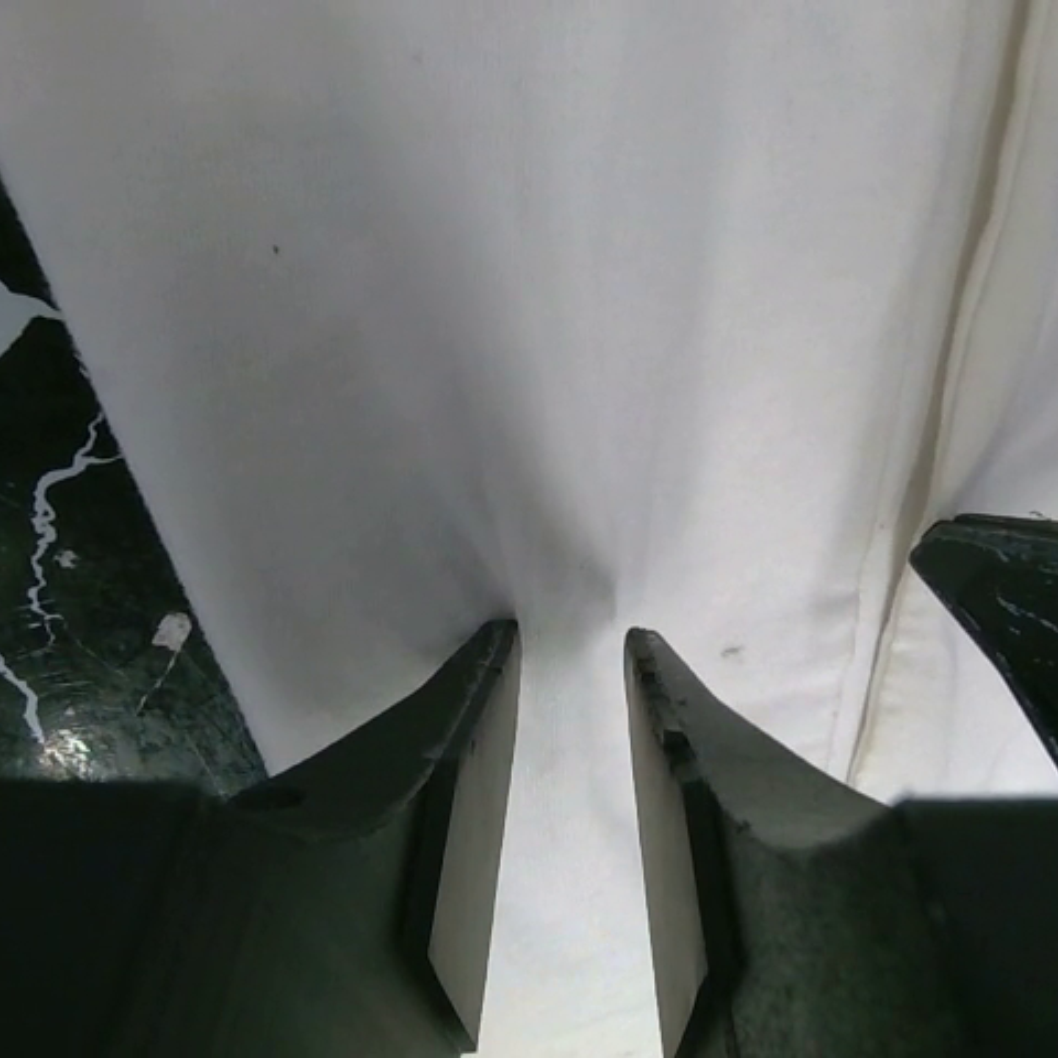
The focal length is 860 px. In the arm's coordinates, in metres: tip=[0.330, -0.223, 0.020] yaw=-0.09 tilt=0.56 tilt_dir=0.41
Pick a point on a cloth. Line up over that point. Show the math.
Cloth: at (587, 320)
Where the gripper would land: (555, 633)
Offset right in the image: about 0.006 m
Offset up in the image: about 0.056 m
Image right, in the arm's axes = (cos(yaw), sin(yaw)) = (cos(-0.09), sin(-0.09)) = (0.996, -0.090)
Image up, in the arm's axes = (-sin(yaw), cos(yaw)) = (0.090, 0.996)
Move = offset right * image right + offset up * image up = 0.006 * (0.996, -0.090) + 0.056 * (0.090, 0.996) = (0.011, 0.055) m
Target = tip + move = (0.330, -0.223) + (0.011, 0.055) = (0.341, -0.168) m
Distance to move = sqrt(0.011^2 + 0.055^2) = 0.056 m
Lined up already (within 0.02 m)? 0.056 >= 0.02, so no
